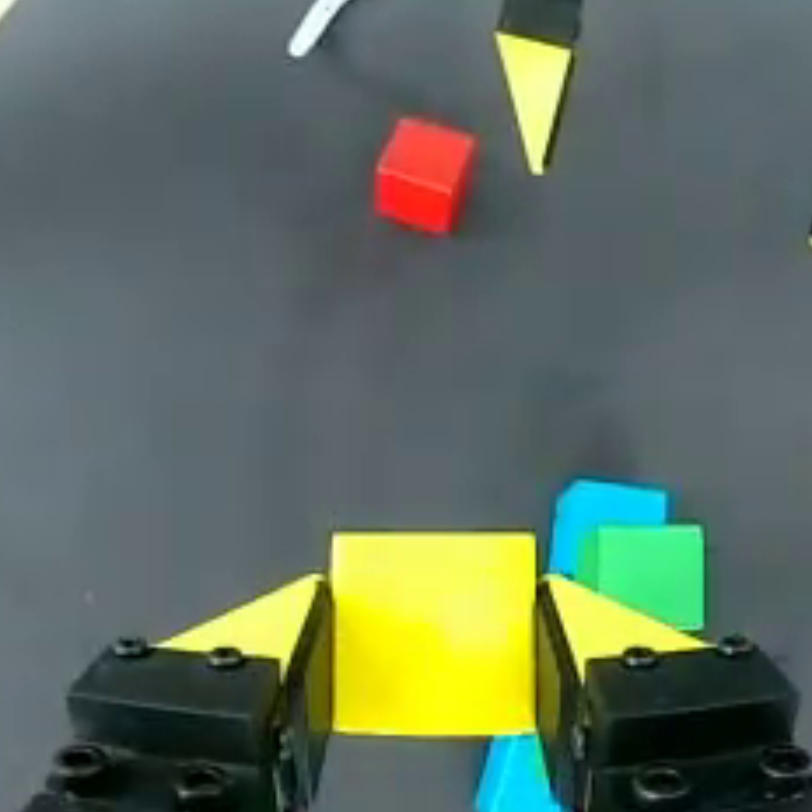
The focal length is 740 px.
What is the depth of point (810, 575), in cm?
24.5
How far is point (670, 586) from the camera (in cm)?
18.3
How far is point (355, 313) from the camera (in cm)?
27.7
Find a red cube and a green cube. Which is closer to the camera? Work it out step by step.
Red cube: at (425, 166), depth ≈ 27.5 cm
Green cube: at (642, 568), depth ≈ 18.5 cm
Depths: 18.5 < 27.5
Answer: green cube
